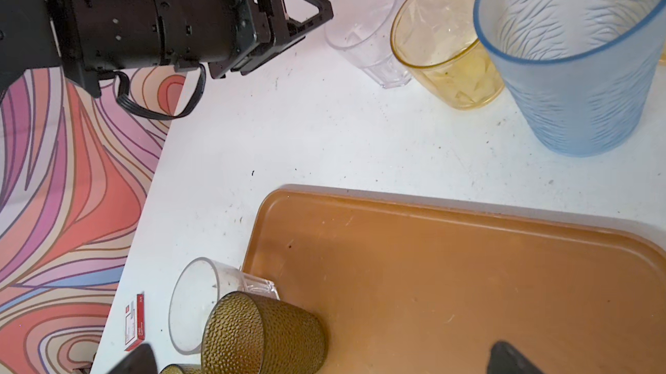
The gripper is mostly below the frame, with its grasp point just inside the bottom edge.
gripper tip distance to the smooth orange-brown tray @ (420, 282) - 23 cm
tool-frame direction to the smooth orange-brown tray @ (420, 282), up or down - down
